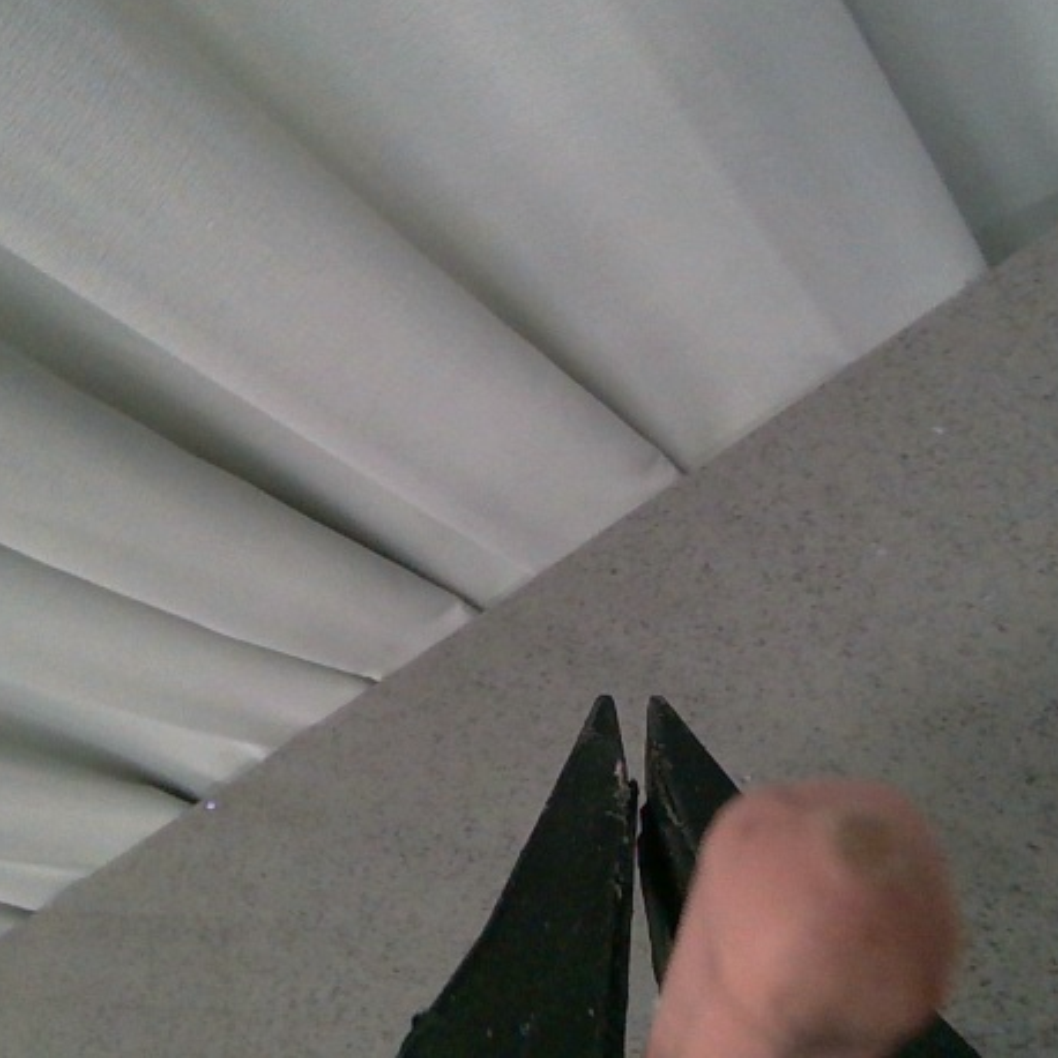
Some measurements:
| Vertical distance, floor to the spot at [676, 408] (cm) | 2.3 |
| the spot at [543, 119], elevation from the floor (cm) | 18.8 |
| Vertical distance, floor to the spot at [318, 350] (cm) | 18.9 |
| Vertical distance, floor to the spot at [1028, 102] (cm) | 4.3 |
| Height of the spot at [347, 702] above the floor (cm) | 0.0 |
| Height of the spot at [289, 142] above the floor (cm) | 24.2 |
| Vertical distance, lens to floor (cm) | 33.9 |
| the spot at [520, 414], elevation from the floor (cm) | 9.8 |
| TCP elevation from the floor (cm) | 26.0 |
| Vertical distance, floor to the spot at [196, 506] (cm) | 16.9 |
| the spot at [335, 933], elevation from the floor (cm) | 0.0 |
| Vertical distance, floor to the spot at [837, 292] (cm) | 4.3 |
